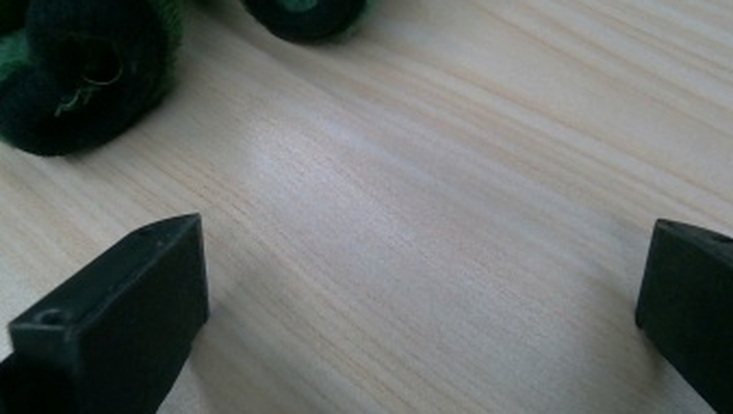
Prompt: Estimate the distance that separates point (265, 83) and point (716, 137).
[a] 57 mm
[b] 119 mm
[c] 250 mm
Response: [b] 119 mm

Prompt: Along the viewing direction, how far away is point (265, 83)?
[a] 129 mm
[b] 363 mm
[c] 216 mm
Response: [a] 129 mm

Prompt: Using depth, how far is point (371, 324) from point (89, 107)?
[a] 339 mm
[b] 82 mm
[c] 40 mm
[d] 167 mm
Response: [b] 82 mm

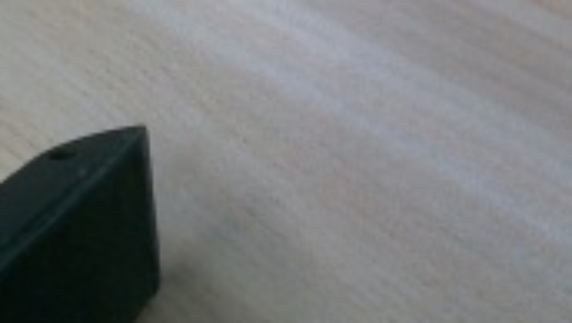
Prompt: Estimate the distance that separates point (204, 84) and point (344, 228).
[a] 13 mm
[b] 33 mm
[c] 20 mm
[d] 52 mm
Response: [b] 33 mm

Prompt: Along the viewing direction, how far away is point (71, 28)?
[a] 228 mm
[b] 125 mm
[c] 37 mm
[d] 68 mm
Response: [b] 125 mm

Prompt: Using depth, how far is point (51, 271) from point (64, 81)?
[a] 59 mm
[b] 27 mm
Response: [a] 59 mm

